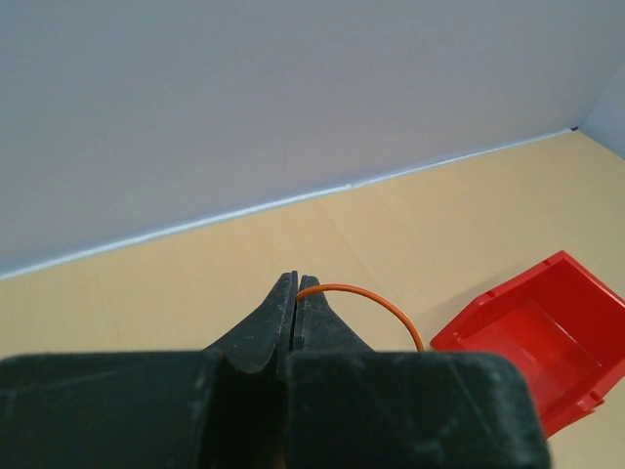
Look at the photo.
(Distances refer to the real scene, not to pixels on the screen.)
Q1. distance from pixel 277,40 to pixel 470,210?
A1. around 0.362 m

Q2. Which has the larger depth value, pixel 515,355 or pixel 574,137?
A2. pixel 574,137

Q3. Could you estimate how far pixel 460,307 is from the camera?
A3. around 0.448 m

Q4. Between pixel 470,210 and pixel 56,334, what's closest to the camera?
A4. pixel 56,334

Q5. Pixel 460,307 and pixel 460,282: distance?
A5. around 0.037 m

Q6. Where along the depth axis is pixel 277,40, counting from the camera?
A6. around 0.377 m

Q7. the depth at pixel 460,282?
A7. around 0.473 m

